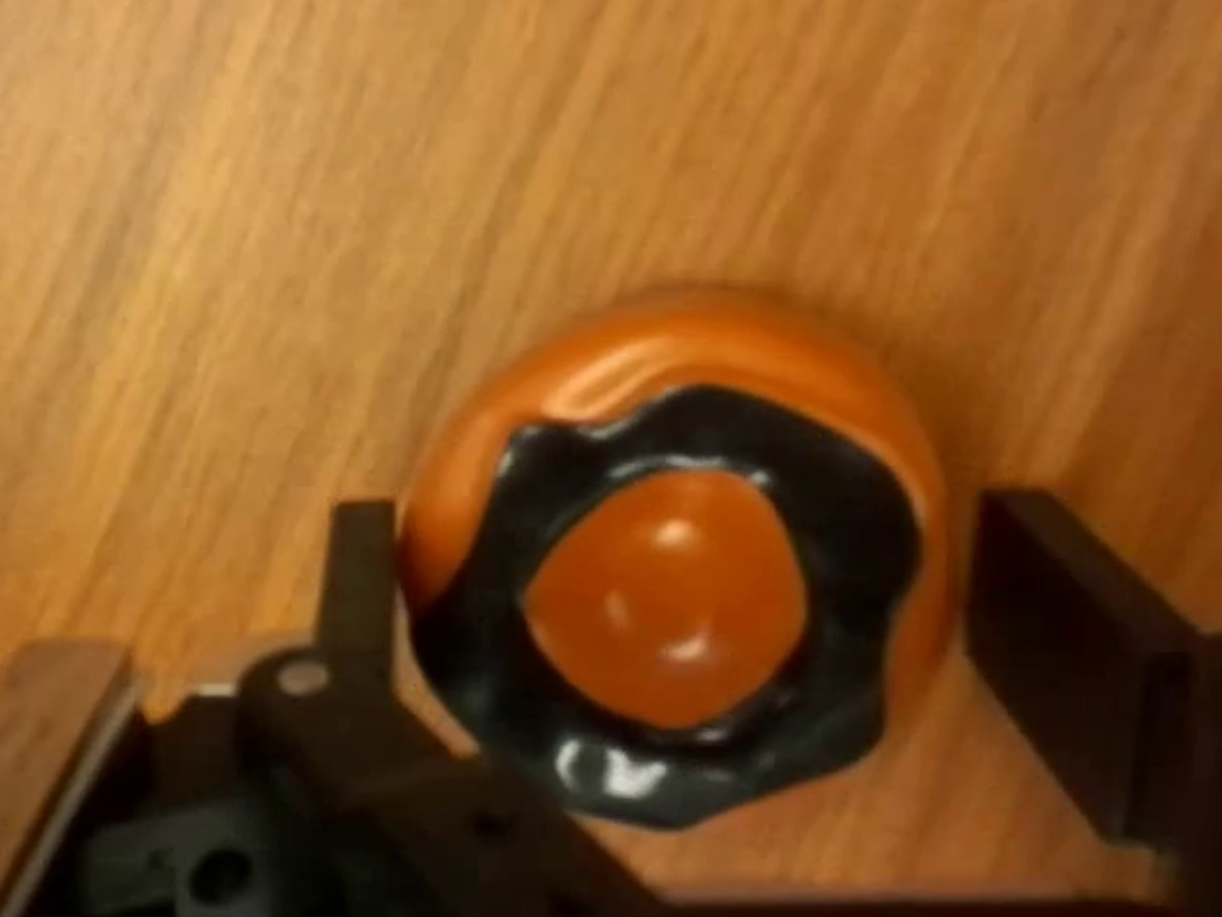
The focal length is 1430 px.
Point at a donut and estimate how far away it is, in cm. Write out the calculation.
Position in the image: (668, 596)
Edge pixels: (585, 319), (764, 791)
Span in pixels = √((764 − 585)² + (791 − 319)²) = 505 px
Physical span ≈ 5.4 cm
Distance = focal length × physical span / span in pixels = 1430 × 5.4 / 505 = 15.3 cm
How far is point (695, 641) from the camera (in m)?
0.150
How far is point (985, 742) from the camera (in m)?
0.175
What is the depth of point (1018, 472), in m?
0.167
